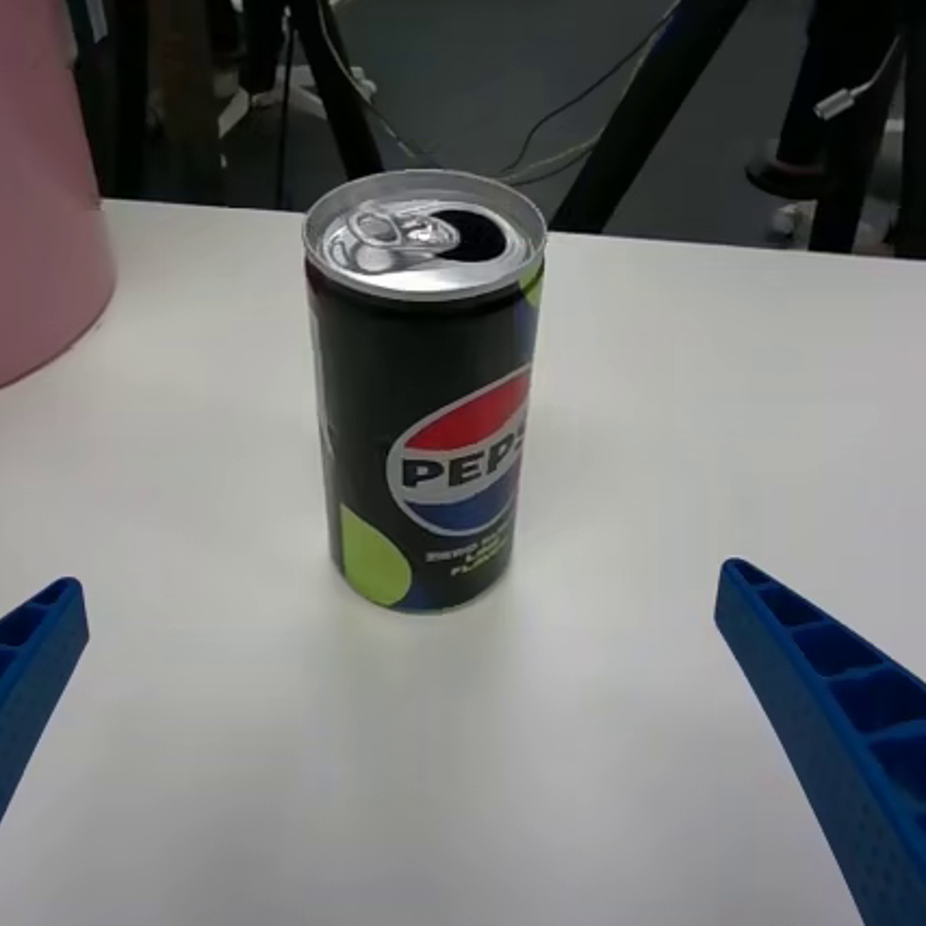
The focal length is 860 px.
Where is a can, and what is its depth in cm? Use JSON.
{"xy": [426, 319], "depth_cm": 16.6}
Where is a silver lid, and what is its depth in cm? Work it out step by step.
Location: (410, 233)
Edge pixels: (304, 235), (545, 235)
Size in the image = 545 - 304 = 241 px
True size: about 5.1 cm
Depth = focal length * true size / size in the image = 860 * 5.1 / 241 = 18.2 cm
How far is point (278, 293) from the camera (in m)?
0.347
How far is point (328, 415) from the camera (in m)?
0.198
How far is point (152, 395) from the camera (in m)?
0.297
